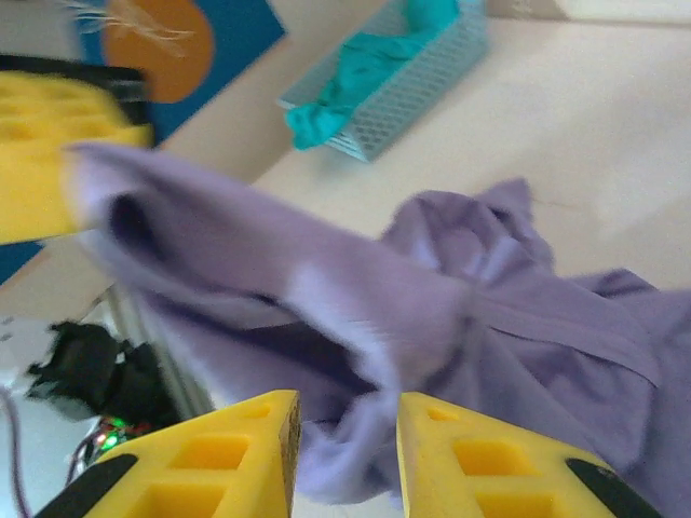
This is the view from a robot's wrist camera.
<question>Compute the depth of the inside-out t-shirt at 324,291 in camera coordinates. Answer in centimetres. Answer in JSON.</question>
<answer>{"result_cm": 10.8}</answer>
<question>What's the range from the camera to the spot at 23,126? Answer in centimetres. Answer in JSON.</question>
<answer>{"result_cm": 12.2}</answer>
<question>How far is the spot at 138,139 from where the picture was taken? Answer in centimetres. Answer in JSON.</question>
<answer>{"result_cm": 13.9}</answer>
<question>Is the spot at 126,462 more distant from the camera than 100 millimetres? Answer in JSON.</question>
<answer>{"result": false}</answer>
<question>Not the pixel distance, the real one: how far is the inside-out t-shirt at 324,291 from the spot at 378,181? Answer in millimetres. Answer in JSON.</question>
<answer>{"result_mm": 496}</answer>
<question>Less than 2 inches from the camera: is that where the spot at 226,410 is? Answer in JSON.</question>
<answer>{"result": false}</answer>
